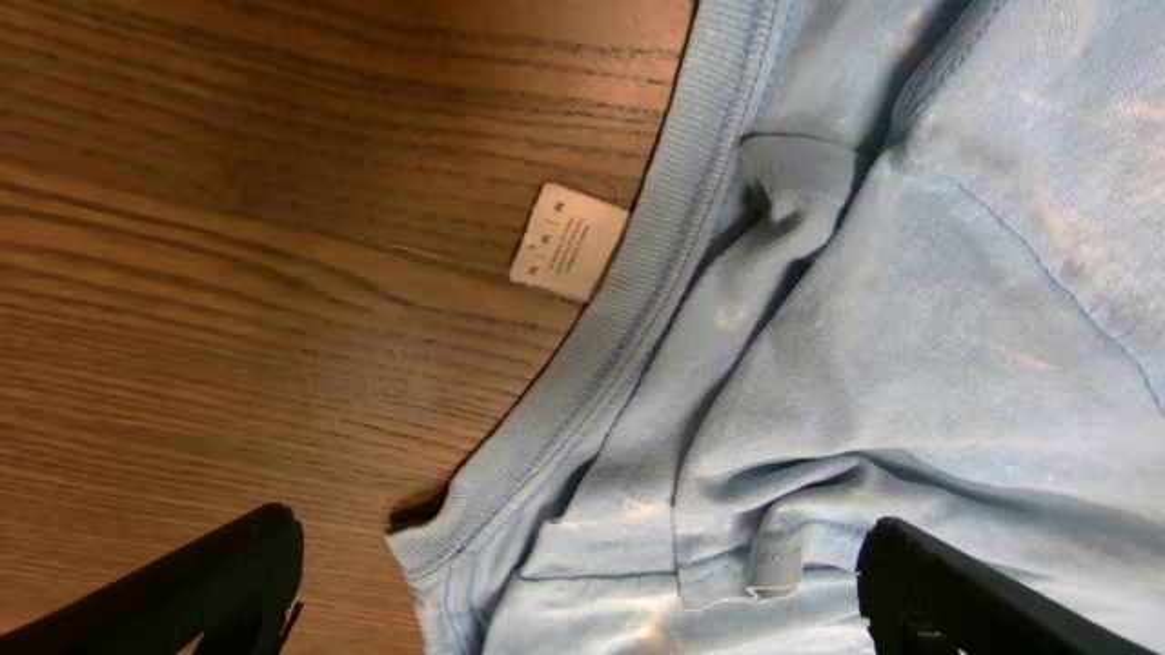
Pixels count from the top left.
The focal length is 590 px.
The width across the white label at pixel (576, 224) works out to 0.022 m.
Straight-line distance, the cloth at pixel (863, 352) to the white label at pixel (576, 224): 0.088 m.
